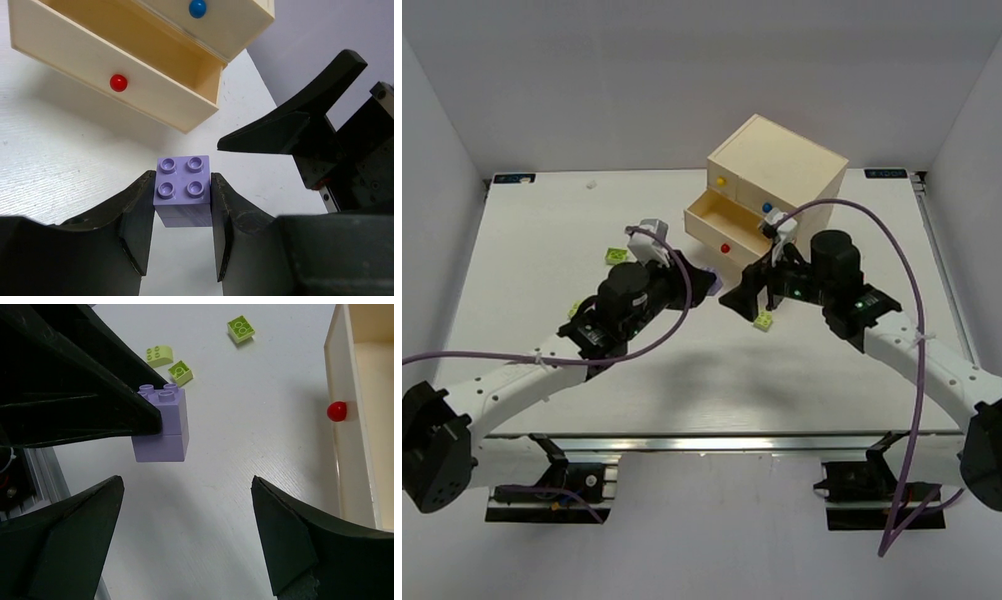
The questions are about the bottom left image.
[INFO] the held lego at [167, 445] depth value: 14.9cm
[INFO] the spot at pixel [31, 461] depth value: 44.6cm
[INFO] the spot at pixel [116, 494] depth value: 14.0cm
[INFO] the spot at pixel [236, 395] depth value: 39.9cm
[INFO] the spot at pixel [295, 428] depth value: 35.4cm
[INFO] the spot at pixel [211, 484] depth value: 35.6cm
